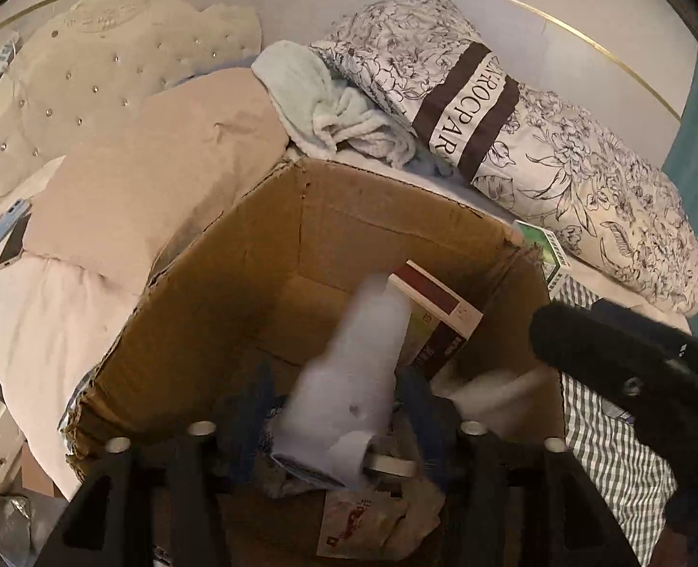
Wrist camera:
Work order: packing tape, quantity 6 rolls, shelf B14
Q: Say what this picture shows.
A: A gripper is holding a blurry white object over an open cardboard box that sits on a bed.
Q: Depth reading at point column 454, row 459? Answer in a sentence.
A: In camera coordinates, point column 454, row 459 has a depth of 6.7 centimetres.
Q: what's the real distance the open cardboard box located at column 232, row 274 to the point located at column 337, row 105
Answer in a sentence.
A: Between the open cardboard box located at column 232, row 274 and the point located at column 337, row 105, the distance is 46.3 centimetres.
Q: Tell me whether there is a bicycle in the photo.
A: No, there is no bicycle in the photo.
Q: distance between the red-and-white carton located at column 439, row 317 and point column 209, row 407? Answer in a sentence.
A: Taking depth into account, the red-and-white carton located at column 439, row 317 and point column 209, row 407 are 19.6 centimetres apart.
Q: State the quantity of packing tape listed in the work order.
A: The work order lists 6 rolls of packing tape.
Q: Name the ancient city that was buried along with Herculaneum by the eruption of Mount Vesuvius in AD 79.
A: The city was Pompeii.
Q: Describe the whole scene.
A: An open cardboard box with a few items inside sits on a bed, with dark gripper parts in the foreground and a blurry white object between the jaws. Around the box are pillows, including a long floral one with a dark-striped lettered band, and a pale, fluffy folded cloth. A tufted cream headboard or cushion and a black-and-white checked fabric are also visible.
